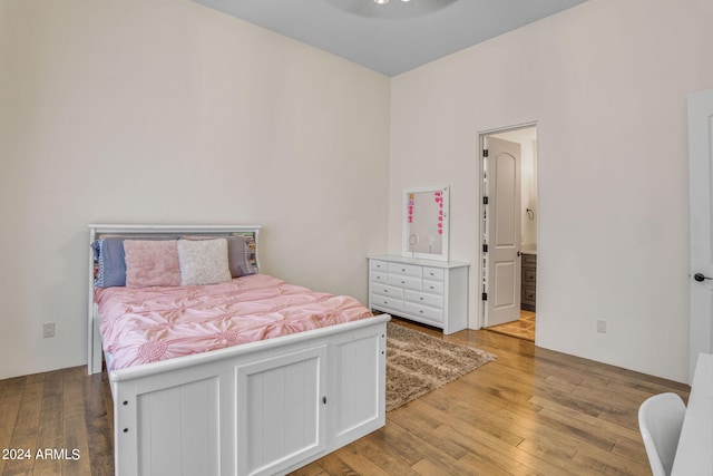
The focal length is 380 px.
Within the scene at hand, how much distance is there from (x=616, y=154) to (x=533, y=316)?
2.42m

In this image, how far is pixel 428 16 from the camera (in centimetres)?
358

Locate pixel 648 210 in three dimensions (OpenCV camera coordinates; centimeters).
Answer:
(233, -22, 299)

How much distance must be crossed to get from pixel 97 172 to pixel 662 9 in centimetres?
463

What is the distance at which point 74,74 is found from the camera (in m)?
2.91

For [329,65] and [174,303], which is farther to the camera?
[329,65]

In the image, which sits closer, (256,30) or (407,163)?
(256,30)

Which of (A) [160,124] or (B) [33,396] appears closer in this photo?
(B) [33,396]

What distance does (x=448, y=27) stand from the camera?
3777 millimetres

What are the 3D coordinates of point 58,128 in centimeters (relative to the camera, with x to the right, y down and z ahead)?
(-227, -83, 287)

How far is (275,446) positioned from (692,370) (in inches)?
116

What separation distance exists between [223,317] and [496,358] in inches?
96.1

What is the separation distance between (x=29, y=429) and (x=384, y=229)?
399 cm

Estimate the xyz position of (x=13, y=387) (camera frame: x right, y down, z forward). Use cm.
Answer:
(-239, 104, 262)

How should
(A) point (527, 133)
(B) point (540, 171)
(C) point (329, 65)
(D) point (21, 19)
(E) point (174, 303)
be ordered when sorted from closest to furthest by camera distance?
(E) point (174, 303) → (D) point (21, 19) → (B) point (540, 171) → (C) point (329, 65) → (A) point (527, 133)

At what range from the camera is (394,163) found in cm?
513

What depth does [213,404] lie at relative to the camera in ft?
5.17

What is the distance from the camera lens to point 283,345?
174 cm

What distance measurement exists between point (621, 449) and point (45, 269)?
3965 mm

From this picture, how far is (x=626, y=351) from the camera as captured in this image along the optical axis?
3125 mm

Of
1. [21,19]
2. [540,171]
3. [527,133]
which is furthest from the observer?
[527,133]

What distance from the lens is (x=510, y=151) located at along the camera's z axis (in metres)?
4.46

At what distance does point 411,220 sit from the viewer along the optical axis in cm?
491
